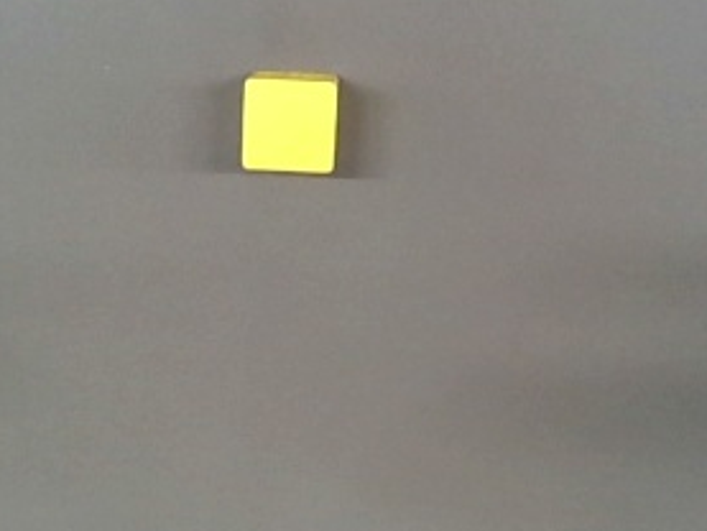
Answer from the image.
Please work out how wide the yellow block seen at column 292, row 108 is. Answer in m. 0.049
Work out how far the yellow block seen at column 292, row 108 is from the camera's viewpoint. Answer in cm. 52.9
